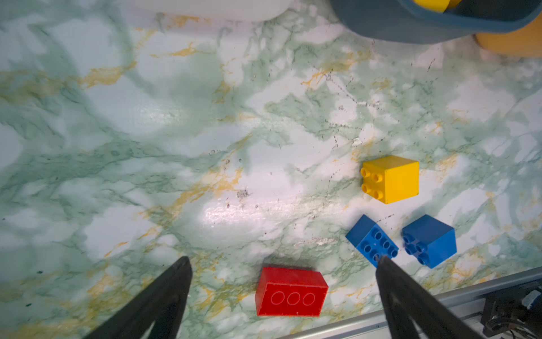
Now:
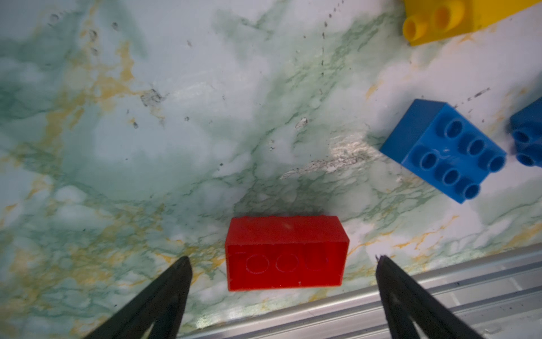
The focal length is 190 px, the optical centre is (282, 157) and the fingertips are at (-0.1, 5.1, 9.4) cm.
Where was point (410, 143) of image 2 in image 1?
[360, 237]
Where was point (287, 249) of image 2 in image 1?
[295, 290]
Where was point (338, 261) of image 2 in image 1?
[320, 300]
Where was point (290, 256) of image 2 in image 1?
[296, 294]
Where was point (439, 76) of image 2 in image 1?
[374, 206]
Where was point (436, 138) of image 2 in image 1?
[371, 238]
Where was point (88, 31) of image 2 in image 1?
[226, 159]
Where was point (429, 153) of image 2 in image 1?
[368, 245]
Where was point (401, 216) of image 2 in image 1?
[351, 275]
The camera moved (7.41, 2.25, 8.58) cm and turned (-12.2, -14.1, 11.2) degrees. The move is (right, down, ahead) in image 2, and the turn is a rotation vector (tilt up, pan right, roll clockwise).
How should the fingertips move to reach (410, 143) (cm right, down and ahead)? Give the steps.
In image 1: (360, 237)
Lens distortion: small, but non-square pixels can throw off triangulation
Estimated depth ≈ 9.3 cm
Right of the camera = (x − centre x) × depth / focal length = (410 − 282) × 9.3 / 190 = 6.3 cm
Down from the camera = (y − centre y) × depth / focal length = (143 − 157) × 9.3 / 190 = -0.7 cm
From the fingertips = (right, down, depth) − fingertips = (6.3, -0.7, 9.3) − (-0.1, 5.1, 9.4) = (6.4, -5.8, -0.1) cm
Is that point where the fingertips would close? no
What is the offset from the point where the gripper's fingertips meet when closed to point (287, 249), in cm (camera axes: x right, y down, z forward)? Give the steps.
In image 1: (295, 290)
Lens distortion: small
Without the rotation = (295, 290) rotated by (12.2, 14.1, -11.2) degrees = (360, 234)
Shift in x = 360 − 287 = 73 px
Pixels from centre = 360 − 282 = 78 px
Depth = (focal length × move right − pixels from centre × move ahead) / shift = (190 × 7.41 − 78 × 8.58) / 73 = (1407.9 − 669.24) / 73 = 738.66 / 73 = 10.1 cm
Right of the camera ≈ 0.3 cm
Down from the camera ≈ 4.7 cm
From the fingertips = (right, down, depth) − fingertips = (0.3, 4.7, 10.1) − (-0.1, 5.1, 9.4) = (0.4, -0.4, 0.7) cm
Is that point where the fingertips would close? maybe
